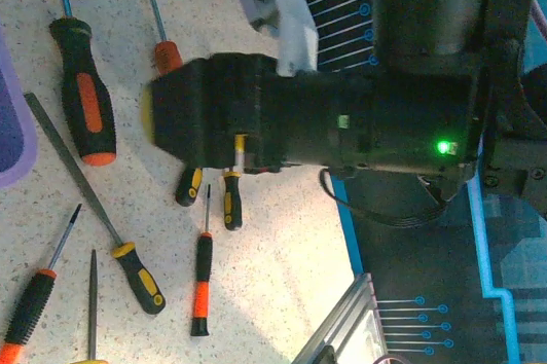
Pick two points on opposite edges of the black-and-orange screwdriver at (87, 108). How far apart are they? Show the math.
Real size ≈ 10.0 cm
Edges: (64, 15), (102, 165)
Size in pixels = sqrt((102 - 64)^2 + (165 - 15)^2) = 155 px
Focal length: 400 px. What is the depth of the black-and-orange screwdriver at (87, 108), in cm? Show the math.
Distance = focal length * real size / size in pixels = 400 * 10.0 / 155 = 25.8 cm
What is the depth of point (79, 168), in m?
0.281
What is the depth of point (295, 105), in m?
0.219
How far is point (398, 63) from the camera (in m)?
0.192
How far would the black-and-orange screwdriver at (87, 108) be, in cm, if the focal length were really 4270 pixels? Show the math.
Distance = focal length * real size / size in pixels = 4270 * 10.0 / 155 = 275.5 cm
